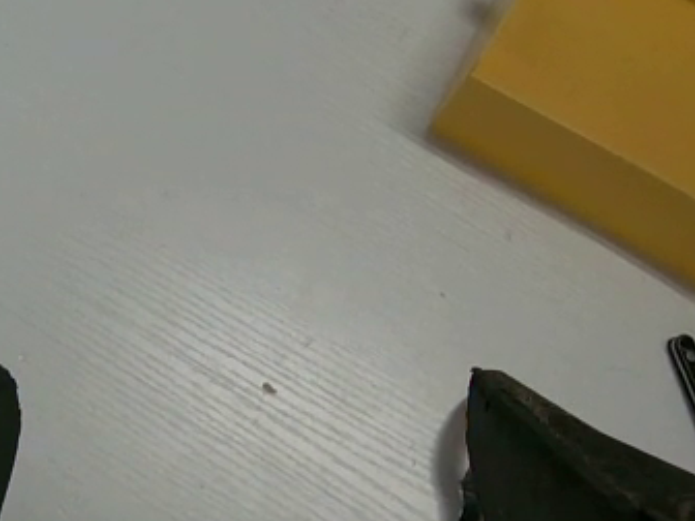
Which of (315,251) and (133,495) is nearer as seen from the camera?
(133,495)

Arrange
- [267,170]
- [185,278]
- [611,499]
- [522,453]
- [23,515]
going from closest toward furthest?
1. [611,499]
2. [522,453]
3. [23,515]
4. [185,278]
5. [267,170]

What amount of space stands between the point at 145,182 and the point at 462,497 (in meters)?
0.213

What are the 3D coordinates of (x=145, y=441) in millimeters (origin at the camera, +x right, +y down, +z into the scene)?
(-90, 81, 352)

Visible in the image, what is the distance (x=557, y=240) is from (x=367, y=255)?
106 mm

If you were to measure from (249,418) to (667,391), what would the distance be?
0.219 metres

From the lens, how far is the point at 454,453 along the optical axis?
1.278 ft

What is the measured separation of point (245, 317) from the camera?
38.3cm

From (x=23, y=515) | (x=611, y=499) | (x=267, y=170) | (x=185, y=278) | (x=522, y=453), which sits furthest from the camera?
(x=267, y=170)

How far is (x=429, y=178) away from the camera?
1.421 ft

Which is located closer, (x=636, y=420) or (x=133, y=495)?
(x=133, y=495)

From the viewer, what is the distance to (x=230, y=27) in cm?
43.1

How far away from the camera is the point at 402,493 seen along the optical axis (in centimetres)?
37.7

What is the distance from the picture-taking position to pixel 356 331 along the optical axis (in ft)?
1.298

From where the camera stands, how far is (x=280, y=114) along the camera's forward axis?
422 millimetres

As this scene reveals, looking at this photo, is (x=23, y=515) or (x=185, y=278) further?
(x=185, y=278)

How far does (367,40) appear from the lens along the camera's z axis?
451 mm

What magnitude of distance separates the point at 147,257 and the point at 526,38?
25.3 centimetres

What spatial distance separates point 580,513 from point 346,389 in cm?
29.3

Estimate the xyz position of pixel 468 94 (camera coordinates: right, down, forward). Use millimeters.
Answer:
(57, -80, 403)

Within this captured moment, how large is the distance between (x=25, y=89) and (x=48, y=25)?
1.51 inches

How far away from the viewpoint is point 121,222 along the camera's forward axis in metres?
0.381

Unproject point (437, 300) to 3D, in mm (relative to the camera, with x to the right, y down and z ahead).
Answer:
(44, 20, 412)
